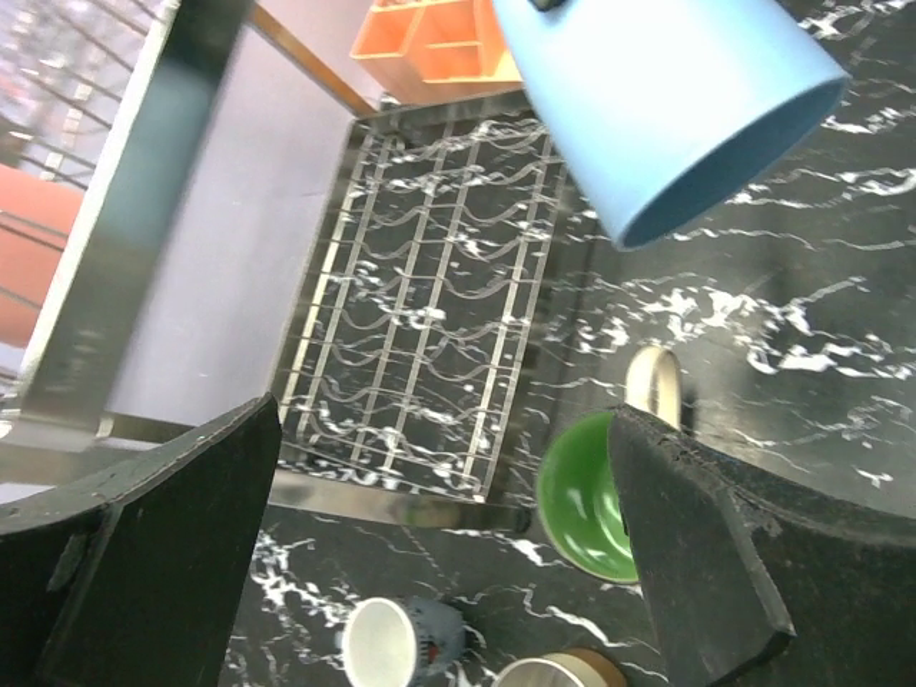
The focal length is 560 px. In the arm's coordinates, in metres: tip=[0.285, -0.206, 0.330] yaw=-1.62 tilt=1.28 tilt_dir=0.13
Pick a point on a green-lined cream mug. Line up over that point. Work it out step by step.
Green-lined cream mug: at (580, 501)
Spot straight below the gripper: (676, 509)
Offset right in the picture ~ -0.055 m
Offset up in the picture ~ 0.004 m
Picture right, in the arm's axes = (cos(yaw), sin(yaw)) = (cos(-1.62), sin(-1.62)) = (-0.049, -0.999)
Picture up, in the arm's axes = (-sin(yaw), cos(yaw)) = (0.999, -0.049)
Move = offset right * picture right + offset up * picture up = -0.055 * (-0.049, -0.999) + 0.004 * (0.999, -0.049) = (0.007, 0.055) m
Target = tip + move = (0.285, -0.206) + (0.007, 0.055) = (0.292, -0.151) m
Distance to move = sqrt(0.007**2 + 0.055**2) = 0.055 m
Lined up to begin with (within 0.02 m)? 0.055 >= 0.02, so no
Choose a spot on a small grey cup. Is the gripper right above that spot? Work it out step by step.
Small grey cup: at (384, 644)
Spot straight below the gripper: (676, 509)
Offset right in the picture ~ -0.200 m
Offset up in the picture ~ -0.094 m
Picture right, in the arm's axes = (cos(yaw), sin(yaw)) = (cos(-1.62), sin(-1.62)) = (-0.049, -0.999)
Picture up, in the arm's axes = (-sin(yaw), cos(yaw)) = (0.999, -0.049)
Move = offset right * picture right + offset up * picture up = -0.200 * (-0.049, -0.999) + (-0.094) * (0.999, -0.049) = (-0.084, 0.204) m
Target = tip + move = (0.285, -0.206) + (-0.084, 0.204) = (0.201, -0.002) m
Distance to move = sqrt((-0.084)**2 + 0.204**2) = 0.221 m
Lined up (within 0.02 m)? 0.221 >= 0.02, so no
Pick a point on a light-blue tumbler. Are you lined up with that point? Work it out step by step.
Light-blue tumbler: at (673, 100)
Spot straight below the gripper: (676, 509)
Offset right in the picture ~ 0.068 m
Offset up in the picture ~ 0.080 m
Picture right, in the arm's axes = (cos(yaw), sin(yaw)) = (cos(-1.62), sin(-1.62)) = (-0.049, -0.999)
Picture up, in the arm's axes = (-sin(yaw), cos(yaw)) = (0.999, -0.049)
Move = offset right * picture right + offset up * picture up = 0.068 * (-0.049, -0.999) + 0.080 * (0.999, -0.049) = (0.077, -0.072) m
Target = tip + move = (0.285, -0.206) + (0.077, -0.072) = (0.362, -0.278) m
Distance to move = sqrt(0.077**2 + (-0.072)**2) = 0.105 m
Lined up (within 0.02 m)? 0.105 >= 0.02, so no
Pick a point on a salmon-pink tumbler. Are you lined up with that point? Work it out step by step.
Salmon-pink tumbler: at (36, 251)
Spot straight below the gripper: (676, 509)
Offset right in the picture ~ -0.201 m
Offset up in the picture ~ 0.095 m
Picture right, in the arm's axes = (cos(yaw), sin(yaw)) = (cos(-1.62), sin(-1.62)) = (-0.049, -0.999)
Picture up, in the arm's axes = (-sin(yaw), cos(yaw)) = (0.999, -0.049)
Move = offset right * picture right + offset up * picture up = -0.201 * (-0.049, -0.999) + 0.095 * (0.999, -0.049) = (0.105, 0.196) m
Target = tip + move = (0.285, -0.206) + (0.105, 0.196) = (0.390, -0.010) m
Distance to move = sqrt(0.105**2 + 0.196**2) = 0.222 m
Lined up (within 0.02 m)? 0.222 >= 0.02, so no
